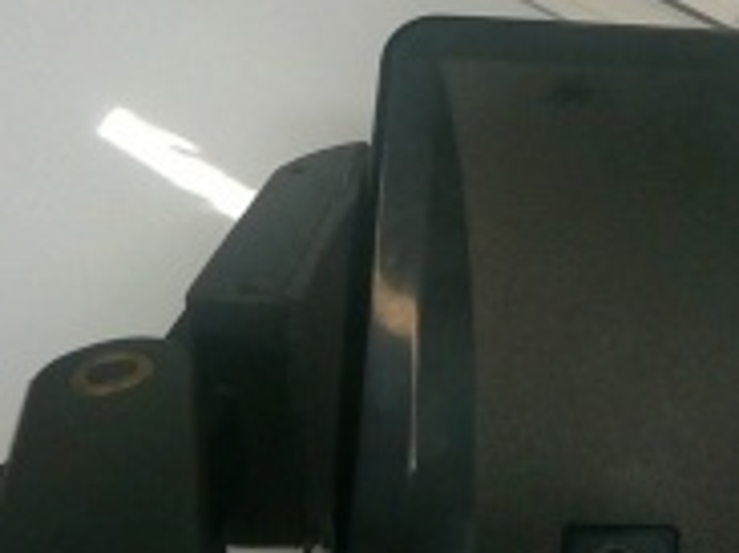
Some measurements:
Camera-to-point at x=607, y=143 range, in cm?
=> 8.1 cm
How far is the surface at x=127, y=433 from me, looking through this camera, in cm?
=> 6.6 cm
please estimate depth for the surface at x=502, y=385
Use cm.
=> 7.5 cm
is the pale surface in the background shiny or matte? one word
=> Shiny
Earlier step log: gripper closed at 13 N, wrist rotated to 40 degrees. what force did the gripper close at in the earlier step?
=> The gripper closed at 13 N.
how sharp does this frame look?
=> It's soft and a bit blurry, with little fine detail.
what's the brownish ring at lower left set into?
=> a dark rounded part
